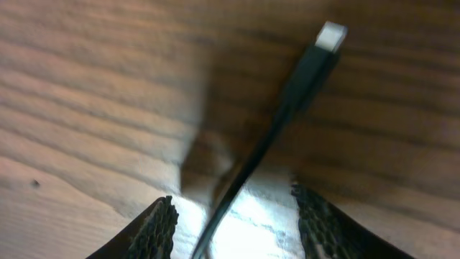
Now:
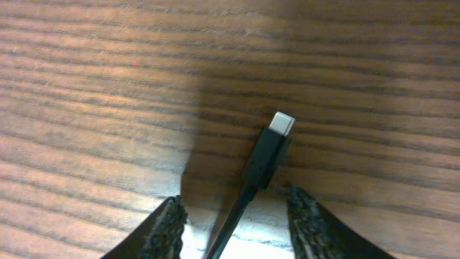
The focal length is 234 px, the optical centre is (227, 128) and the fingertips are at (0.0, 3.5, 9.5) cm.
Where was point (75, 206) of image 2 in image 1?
[98, 127]
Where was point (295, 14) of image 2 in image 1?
out of view
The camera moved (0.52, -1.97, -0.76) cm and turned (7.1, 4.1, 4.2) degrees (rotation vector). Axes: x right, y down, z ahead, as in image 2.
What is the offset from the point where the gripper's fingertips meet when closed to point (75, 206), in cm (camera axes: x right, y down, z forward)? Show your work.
In image 1: (98, 127)
Lens distortion: small
With the camera's turn undone = (98, 127) rotated by (-7.1, -4.1, -4.2) degrees = (75, 167)
Disparity in y = 167 - 206 = -39 px
Pixels from centre = 167 - 128 = 39 px
Depth = (focal length × move down - pixels from centre × move ahead) / disparity = (234 × (-1.97) - 39 × (-0.76)) / (-39) = (-460.98 - (-29.64)) / (-39) = -431.34 / (-39) = 11.1 cm
Right of the camera = (x - centre x) × depth / focal length = (75 - 227) × 11.1 / 234 = -7.2 cm
Down from the camera = (y - centre y) × depth / focal length = (206 - 128) × 11.1 / 234 = 3.7 cm
Offset = (right, down, depth) - fingertips = (-7.2, 3.7, 11.1) - (0.0, 3.5, 9.5) = (-7.2, 0.2, 1.6) cm
Would the fingertips close on that exact spot? no
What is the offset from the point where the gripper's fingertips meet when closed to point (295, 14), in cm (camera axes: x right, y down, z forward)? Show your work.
In image 1: out of view, so can't triangulate
Depth by eye ≈ 8.8 cm
Right of the camera = (x - centre x) × depth / focal length = (295 - 227) × 8.8 / 234 = 2.6 cm
Down from the camera = (y - centre y) × depth / focal length = (14 - 128) × 8.8 / 234 = -4.3 cm
Offset = (right, down, depth) - fingertips = (2.6, -4.3, 8.8) - (0.0, 3.5, 9.5) = (2.6, -7.8, -0.7) cm
Would the fingertips close on that exact spot? no
